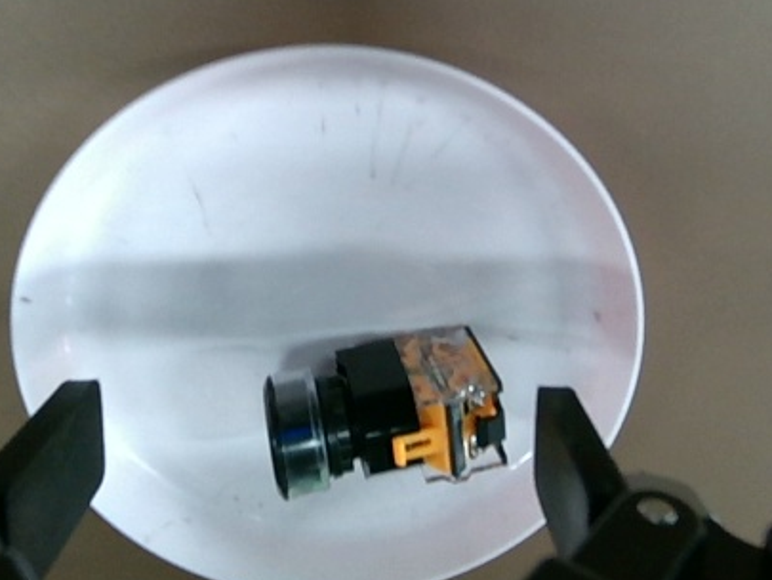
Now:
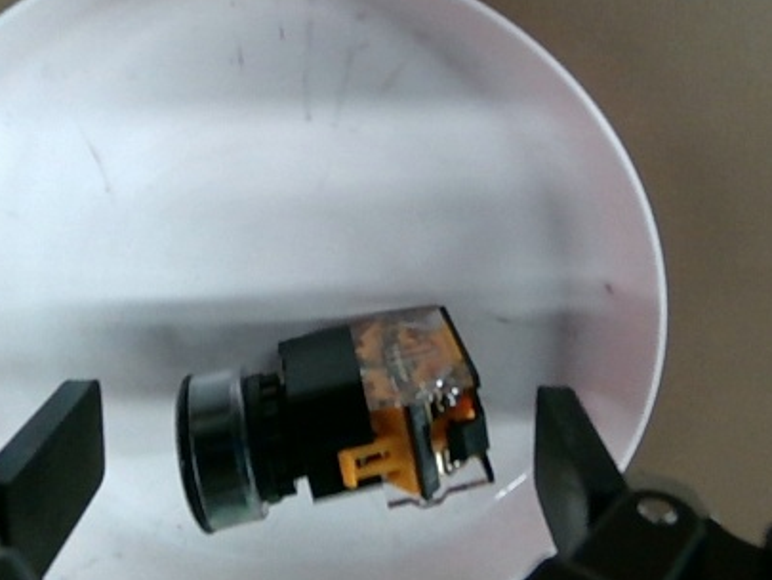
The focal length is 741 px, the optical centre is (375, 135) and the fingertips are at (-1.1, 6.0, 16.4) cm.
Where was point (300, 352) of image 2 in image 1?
[356, 359]
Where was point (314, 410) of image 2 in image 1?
[373, 406]
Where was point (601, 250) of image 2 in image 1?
[592, 286]
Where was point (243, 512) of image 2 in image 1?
[315, 483]
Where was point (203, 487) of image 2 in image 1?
[288, 462]
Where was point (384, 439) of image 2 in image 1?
[427, 429]
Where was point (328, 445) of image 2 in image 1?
[384, 433]
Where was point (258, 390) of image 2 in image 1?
[328, 388]
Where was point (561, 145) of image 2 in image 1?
[567, 204]
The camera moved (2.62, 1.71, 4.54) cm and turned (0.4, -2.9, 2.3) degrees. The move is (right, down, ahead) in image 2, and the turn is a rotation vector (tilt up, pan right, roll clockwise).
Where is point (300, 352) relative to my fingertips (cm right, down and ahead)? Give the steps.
In image 1: (356, 359)
Lens distortion: small
With the camera's turn undone = (356, 359) rotated by (-0.4, 2.9, -2.3) degrees = (403, 365)
Disparity in x = 403 - 300 = 103 px
Pixels from centre = 403 - 375 = 28 px
Depth = (focal length * move right - pixels from centre * move ahead) / disparity = (741 * 2.62 - 28 * 4.54) / 103 = (1941.42 - 127.12) / 103 = 1814.3 / 103 = 17.6 cm
Right of the camera = (x - centre x) * depth / focal length = (300 - 375) * 17.6 / 741 = -1.8 cm
Down from the camera = (y - centre y) * depth / focal length = (352 - 135) * 17.6 / 741 = 5.2 cm
Offset = (right, down, depth) - fingertips = (-1.8, 5.2, 17.6) - (-1.1, 6.0, 16.4) = (-0.7, -0.8, 1.2) cm
Would the fingertips close on that exact spot? maybe
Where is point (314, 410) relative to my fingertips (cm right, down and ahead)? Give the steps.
In image 1: (373, 406)
Lens distortion: small
With the camera's turn undone = (373, 406) rotated by (-0.4, 2.9, -2.3) degrees = (422, 411)
Disparity in x = 422 - 314 = 108 px
Pixels from centre = 422 - 375 = 47 px
Depth = (focal length * move right - pixels from centre * move ahead) / disparity = (741 * 2.62 - 47 * 4.54) / 108 = (1941.42 - 213.38) / 108 = 1728.04 / 108 = 16.0 cm
Right of the camera = (x - centre x) * depth / focal length = (314 - 375) * 16.0 / 741 = -1.3 cm
Down from the camera = (y - centre y) * depth / focal length = (410 - 135) * 16.0 / 741 = 5.9 cm
Offset = (right, down, depth) - fingertips = (-1.3, 5.9, 16.0) - (-1.1, 6.0, 16.4) = (-0.2, -0.1, -0.4) cm
Would the fingertips close on that exact spot? yes
